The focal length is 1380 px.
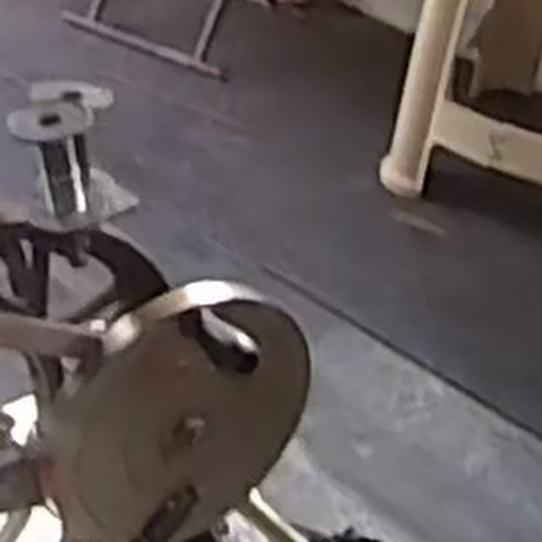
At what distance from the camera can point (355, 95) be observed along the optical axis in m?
1.73

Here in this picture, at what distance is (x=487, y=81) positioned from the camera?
1.81 m

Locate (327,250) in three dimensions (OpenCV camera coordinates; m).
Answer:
(0.065, -0.023, 1.582)

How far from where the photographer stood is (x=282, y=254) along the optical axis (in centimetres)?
158.3

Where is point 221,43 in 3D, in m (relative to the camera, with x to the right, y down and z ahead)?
(-0.062, -0.291, 1.810)

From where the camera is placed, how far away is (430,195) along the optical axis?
5.327ft

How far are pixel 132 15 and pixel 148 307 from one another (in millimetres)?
1238

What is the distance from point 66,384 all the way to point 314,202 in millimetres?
944

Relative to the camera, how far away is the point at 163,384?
2.388 ft

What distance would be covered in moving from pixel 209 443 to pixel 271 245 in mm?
839

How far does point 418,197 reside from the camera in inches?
63.57

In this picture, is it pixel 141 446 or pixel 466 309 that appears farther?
pixel 466 309

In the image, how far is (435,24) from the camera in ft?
5.00

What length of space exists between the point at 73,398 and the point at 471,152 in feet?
2.94

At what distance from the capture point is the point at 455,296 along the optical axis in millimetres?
1507

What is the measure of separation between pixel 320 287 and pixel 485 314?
0.19 meters

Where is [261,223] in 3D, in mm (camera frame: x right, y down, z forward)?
(-11, -54, 1621)

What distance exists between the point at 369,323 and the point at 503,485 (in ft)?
0.98

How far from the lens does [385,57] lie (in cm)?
176.3
